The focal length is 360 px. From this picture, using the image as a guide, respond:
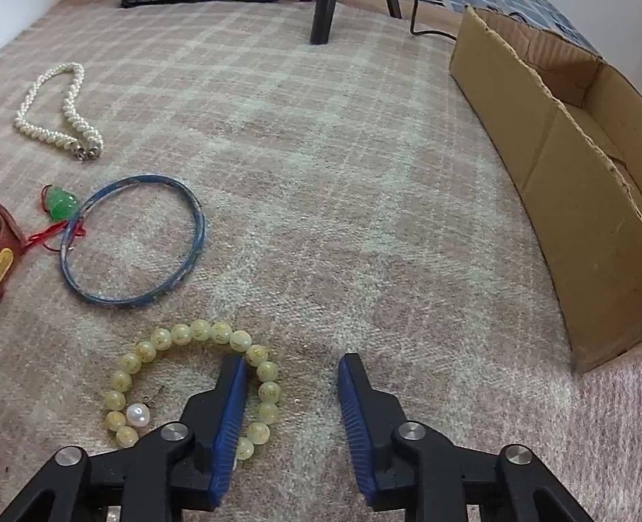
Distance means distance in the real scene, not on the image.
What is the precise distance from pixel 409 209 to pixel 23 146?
0.25m

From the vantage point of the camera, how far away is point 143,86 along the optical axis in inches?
8.38

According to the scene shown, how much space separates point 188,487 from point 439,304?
11.1cm

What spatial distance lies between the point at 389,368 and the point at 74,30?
49.4 centimetres

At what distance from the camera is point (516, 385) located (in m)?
0.12

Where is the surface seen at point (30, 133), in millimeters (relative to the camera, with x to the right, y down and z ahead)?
(-205, -95, 182)

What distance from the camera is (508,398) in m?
0.12

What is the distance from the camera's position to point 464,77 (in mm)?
225

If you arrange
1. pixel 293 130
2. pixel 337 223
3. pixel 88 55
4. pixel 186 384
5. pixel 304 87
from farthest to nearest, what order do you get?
pixel 88 55 > pixel 304 87 > pixel 293 130 > pixel 337 223 > pixel 186 384

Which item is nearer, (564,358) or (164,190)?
(564,358)

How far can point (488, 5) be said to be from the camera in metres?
0.52

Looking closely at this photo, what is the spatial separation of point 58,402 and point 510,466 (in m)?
0.15

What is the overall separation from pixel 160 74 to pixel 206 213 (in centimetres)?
15.2

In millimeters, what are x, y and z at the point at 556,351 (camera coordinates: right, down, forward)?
(104, 38, 129)

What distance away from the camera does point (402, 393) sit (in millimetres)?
117

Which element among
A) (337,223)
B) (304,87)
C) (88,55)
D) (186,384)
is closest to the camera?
(186,384)

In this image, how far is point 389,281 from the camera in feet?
0.46

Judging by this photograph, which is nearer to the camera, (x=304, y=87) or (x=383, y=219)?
(x=383, y=219)

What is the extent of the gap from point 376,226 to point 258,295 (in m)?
0.06

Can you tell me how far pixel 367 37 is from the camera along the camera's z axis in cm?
27.6

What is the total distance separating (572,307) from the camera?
0.423 ft

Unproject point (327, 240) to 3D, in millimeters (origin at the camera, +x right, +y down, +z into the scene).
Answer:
(3, -9, 149)
